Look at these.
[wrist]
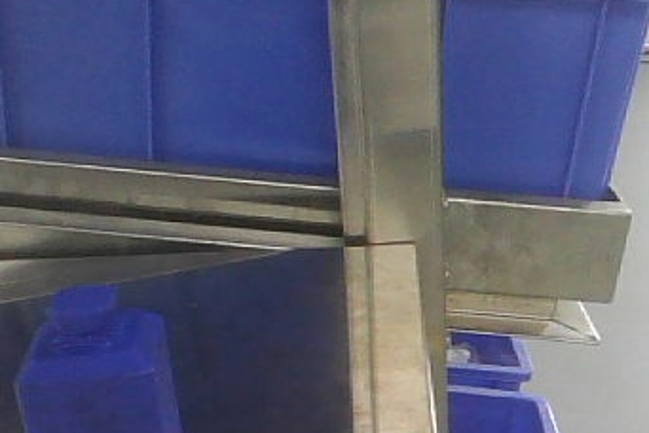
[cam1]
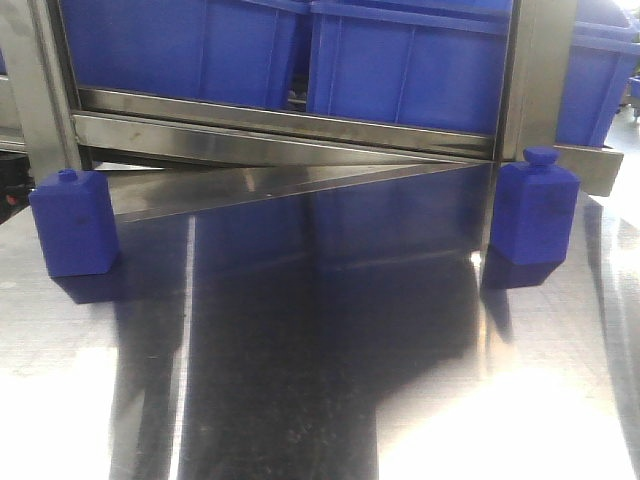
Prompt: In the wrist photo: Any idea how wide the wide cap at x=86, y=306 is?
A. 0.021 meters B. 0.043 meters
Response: A. 0.021 meters

